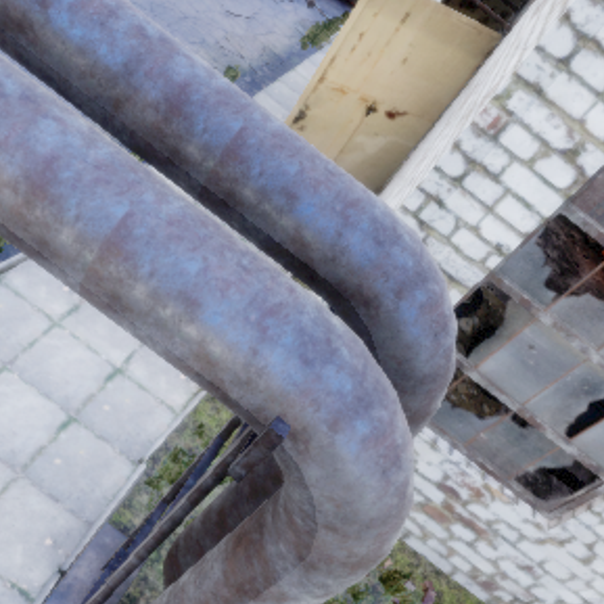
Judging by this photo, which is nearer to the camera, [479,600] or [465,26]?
[479,600]

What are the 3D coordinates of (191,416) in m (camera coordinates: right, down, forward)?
(-1.50, 1.56, 8.75)

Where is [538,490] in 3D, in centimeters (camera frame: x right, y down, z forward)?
(384, 313, 1100)

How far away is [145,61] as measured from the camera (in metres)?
3.26

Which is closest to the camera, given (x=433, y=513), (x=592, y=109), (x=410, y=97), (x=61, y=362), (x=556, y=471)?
(x=592, y=109)

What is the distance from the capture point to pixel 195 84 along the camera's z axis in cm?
330

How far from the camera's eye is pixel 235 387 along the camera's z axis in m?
2.53

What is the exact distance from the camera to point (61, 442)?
24.7 feet

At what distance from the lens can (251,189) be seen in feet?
10.8

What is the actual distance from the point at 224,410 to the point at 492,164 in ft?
15.8

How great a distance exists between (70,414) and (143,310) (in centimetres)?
592

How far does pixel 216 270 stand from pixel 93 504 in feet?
18.7

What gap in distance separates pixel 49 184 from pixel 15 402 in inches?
232

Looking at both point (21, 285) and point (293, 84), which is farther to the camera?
point (293, 84)

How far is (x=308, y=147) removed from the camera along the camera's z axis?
3427 mm

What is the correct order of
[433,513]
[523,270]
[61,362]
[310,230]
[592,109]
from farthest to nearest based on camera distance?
[523,270] → [433,513] → [61,362] → [592,109] → [310,230]

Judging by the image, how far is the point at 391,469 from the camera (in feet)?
8.79

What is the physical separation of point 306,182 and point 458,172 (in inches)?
139

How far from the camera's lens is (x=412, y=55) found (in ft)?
38.2

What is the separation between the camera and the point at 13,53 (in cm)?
340

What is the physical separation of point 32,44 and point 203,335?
1.85 m

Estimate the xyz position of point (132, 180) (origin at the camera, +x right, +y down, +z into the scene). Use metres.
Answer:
(-0.65, -0.45, 2.54)

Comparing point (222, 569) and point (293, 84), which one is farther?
point (293, 84)
